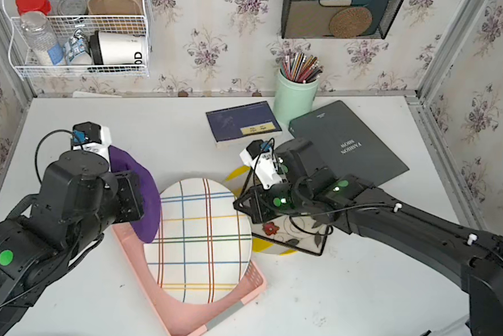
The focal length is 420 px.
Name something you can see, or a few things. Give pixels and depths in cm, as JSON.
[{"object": "round cork coaster", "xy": [348, 22], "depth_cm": 99.6}]
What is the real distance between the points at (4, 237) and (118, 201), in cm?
15.7
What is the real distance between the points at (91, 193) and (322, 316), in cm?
59.1
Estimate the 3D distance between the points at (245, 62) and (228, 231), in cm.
52.9
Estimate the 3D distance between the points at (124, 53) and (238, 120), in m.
0.38
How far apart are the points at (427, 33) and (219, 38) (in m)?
0.56
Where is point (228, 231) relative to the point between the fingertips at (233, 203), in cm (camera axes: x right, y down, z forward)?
-1.0, 5.8, 0.7
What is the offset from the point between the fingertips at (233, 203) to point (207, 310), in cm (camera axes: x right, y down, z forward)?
-5.2, 20.8, -1.4
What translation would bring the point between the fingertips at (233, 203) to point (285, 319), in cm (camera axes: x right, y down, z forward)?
10.5, 23.2, -0.1
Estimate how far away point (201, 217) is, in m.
0.86
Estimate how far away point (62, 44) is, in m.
0.95
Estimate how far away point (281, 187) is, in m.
0.73
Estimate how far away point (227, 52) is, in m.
1.17
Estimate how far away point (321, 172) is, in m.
0.67
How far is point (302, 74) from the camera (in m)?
1.10
